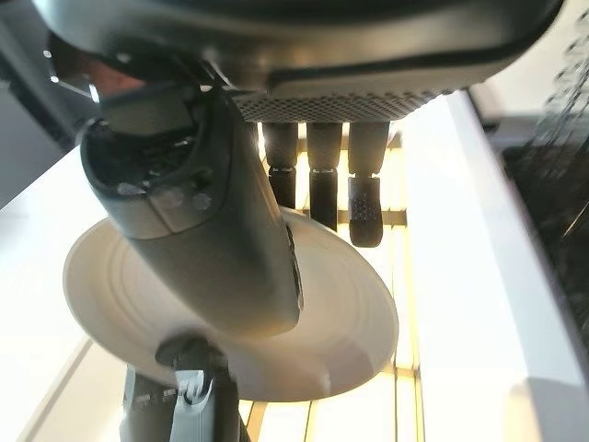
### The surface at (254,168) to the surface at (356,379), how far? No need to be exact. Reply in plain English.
A straight line from the surface at (254,168) to the surface at (356,379) would be 17 cm long.

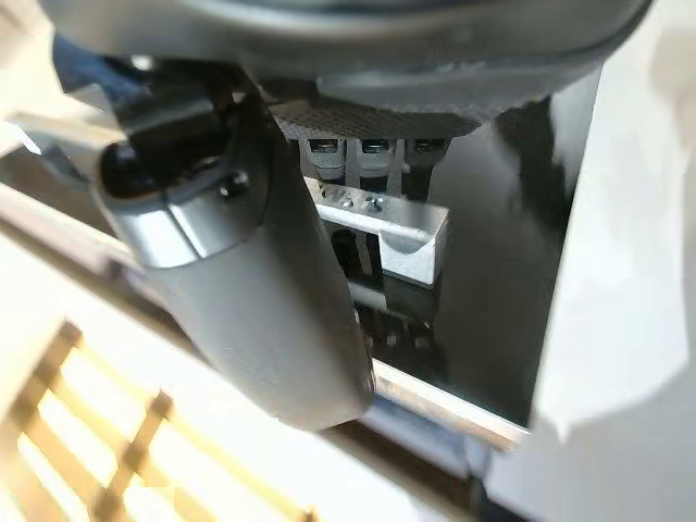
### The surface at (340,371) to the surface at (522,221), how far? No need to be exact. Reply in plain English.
A straight line from the surface at (340,371) to the surface at (522,221) would be 22 cm long.

